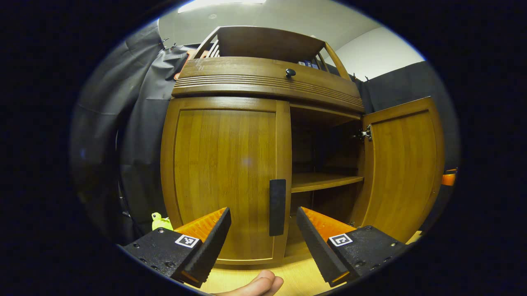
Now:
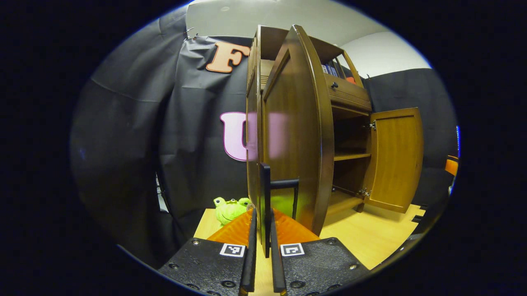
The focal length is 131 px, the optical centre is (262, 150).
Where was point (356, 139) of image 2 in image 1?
[345, 156]
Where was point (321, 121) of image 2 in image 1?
moved
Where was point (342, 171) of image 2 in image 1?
[326, 198]
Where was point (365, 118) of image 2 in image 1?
[357, 123]
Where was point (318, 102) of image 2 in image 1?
moved
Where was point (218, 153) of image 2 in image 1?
hidden
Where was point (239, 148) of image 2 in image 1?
hidden
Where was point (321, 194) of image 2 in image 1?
moved
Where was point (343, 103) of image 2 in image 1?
[306, 99]
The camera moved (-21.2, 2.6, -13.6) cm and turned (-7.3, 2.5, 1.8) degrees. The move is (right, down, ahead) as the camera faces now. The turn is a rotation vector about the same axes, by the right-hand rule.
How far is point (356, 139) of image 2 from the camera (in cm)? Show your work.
In image 1: (345, 156)
Lens distortion: too large to triangulate
Depth ≈ 56.1 cm
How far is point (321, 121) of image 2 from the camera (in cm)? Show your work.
In image 1: it moved, so can't triangulate
Depth ≈ 10.5 cm
